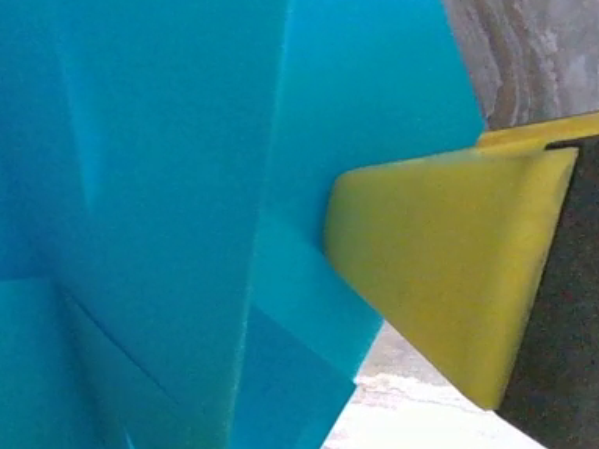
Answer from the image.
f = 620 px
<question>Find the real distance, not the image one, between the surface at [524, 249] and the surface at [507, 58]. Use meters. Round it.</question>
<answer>0.08 meters</answer>
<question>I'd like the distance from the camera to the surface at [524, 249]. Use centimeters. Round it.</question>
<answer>8 centimeters</answer>
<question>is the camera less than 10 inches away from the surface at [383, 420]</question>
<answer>yes</answer>
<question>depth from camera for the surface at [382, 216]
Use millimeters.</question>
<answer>96 millimeters</answer>
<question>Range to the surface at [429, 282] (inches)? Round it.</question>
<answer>3 inches</answer>
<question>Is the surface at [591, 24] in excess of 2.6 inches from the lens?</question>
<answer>yes</answer>
